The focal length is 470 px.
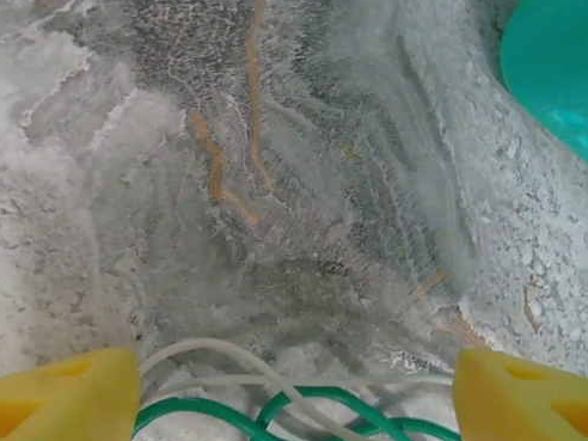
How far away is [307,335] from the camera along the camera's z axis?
11.2 cm

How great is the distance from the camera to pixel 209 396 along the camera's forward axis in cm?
10.7

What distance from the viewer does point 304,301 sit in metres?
0.111

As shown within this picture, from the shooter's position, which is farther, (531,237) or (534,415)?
(531,237)

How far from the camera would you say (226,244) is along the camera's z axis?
10.5 centimetres

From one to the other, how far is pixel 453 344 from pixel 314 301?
0.041 meters

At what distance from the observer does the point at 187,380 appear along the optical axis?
0.105 metres

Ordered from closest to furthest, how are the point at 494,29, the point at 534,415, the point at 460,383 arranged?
the point at 534,415 < the point at 460,383 < the point at 494,29

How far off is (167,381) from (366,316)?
0.049m

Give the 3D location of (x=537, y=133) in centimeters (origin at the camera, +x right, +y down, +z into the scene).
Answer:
(6.6, -2.4, 12.7)

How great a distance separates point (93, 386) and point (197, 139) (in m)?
0.053

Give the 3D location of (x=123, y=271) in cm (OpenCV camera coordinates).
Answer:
(-3.6, 1.1, 10.0)

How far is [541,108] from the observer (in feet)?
0.364

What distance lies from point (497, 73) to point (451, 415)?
0.091m

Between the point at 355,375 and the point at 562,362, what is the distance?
0.210ft

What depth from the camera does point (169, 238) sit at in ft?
0.334

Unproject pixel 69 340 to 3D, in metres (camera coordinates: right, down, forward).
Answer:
(-0.047, 0.025, 0.098)

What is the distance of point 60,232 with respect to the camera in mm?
95

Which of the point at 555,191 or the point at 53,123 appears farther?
the point at 555,191

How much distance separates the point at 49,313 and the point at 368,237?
0.073 metres

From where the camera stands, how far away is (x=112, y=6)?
0.311ft

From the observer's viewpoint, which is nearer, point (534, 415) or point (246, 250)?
point (534, 415)

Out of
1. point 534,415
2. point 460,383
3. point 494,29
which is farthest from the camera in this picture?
point 494,29
